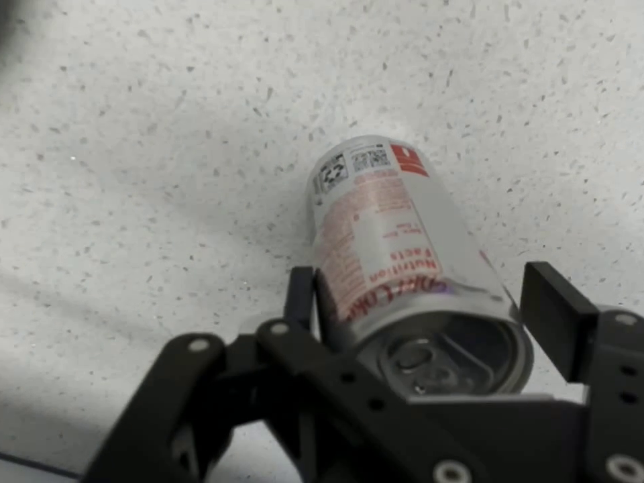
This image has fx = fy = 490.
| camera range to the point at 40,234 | 215 mm |
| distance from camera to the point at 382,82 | 189 mm |
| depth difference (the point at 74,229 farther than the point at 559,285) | 72 mm |
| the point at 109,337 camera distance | 251 mm |
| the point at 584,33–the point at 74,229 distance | 223 mm |
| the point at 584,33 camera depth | 185 mm |
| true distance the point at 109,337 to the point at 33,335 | 36 mm |
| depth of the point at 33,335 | 246 mm |
